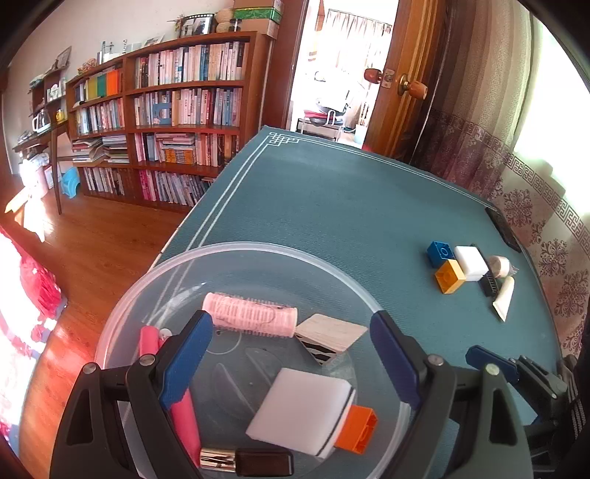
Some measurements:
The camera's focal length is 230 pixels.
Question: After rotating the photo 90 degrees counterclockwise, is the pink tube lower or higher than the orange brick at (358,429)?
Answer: lower

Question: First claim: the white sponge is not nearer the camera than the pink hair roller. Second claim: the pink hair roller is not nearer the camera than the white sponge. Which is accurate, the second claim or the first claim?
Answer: the second claim

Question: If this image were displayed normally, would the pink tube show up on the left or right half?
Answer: left

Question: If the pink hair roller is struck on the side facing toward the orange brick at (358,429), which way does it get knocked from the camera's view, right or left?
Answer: left

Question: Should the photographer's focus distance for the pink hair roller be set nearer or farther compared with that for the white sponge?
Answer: farther

